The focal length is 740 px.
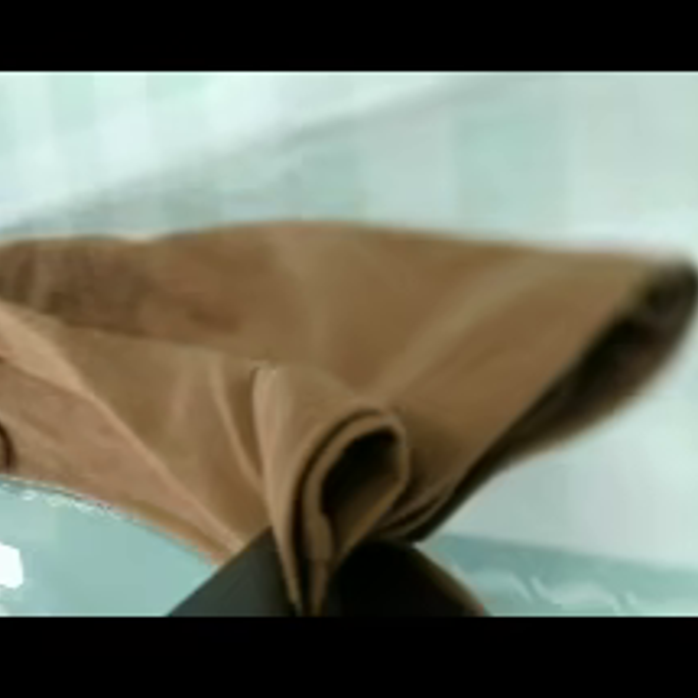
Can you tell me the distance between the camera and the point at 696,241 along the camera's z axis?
231mm

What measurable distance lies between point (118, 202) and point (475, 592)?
10.21 inches

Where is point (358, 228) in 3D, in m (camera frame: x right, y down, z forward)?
(0.004, -0.048, 0.298)

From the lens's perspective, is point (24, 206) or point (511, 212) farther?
point (24, 206)

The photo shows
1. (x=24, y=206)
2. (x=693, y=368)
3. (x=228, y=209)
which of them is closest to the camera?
(x=693, y=368)

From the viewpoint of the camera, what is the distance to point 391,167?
28.4cm

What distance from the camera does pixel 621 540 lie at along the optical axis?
26.9 centimetres

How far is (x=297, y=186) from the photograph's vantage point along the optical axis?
1.029ft

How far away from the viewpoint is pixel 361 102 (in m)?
0.284

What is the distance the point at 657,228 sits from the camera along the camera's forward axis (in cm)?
23.6

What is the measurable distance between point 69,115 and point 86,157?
2.3cm

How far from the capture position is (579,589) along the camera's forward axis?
283mm

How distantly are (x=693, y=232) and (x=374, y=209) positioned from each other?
11.3cm

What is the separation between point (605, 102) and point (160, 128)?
20.7 centimetres

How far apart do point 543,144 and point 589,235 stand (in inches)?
1.30

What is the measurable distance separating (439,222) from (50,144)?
0.247 m

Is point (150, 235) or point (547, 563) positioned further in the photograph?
point (150, 235)

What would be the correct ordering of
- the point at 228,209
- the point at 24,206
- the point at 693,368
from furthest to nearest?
1. the point at 24,206
2. the point at 228,209
3. the point at 693,368

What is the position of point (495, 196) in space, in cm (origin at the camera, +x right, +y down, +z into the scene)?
(5.0, -5.3, 26.3)

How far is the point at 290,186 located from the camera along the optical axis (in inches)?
12.42

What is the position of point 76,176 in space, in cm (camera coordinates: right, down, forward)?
(-14.8, -9.4, 40.2)

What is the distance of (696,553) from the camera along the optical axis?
25.5cm

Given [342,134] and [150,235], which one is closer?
[342,134]
